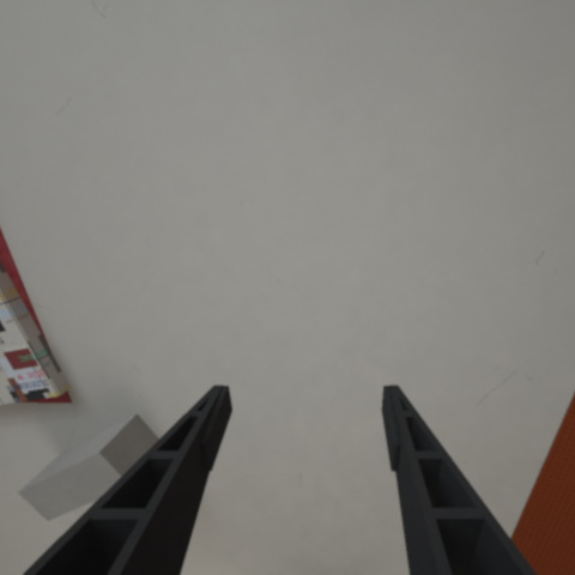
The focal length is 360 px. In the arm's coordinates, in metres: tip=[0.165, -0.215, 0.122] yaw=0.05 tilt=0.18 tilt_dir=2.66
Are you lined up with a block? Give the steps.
Block: pixel (89, 468)
Where the gripper would land: (342, 298)
Error right in the picture ~ -0.171 m
Error up in the picture ~ -0.125 m
Picture right, in the arm's axes = (cos(yaw), sin(yaw)) = (cos(0.05), sin(0.05)) = (0.999, 0.050)
Picture up, in the arm's axes = (-sin(yaw), cos(yaw)) = (-0.050, 0.999)
Move = error right * picture right + error up * picture up = -0.171 * (0.999, 0.050) + (-0.125) * (-0.050, 0.999) = (-0.165, -0.133) m
Goal = tip + move = (0.165, -0.215) + (-0.165, -0.133) = (0.000, -0.348) m
Length of the move = sqrt((-0.165)**2 + (-0.133)**2) = 0.212 m
Lined up (within 0.02 m)? 0.212 >= 0.02, so no
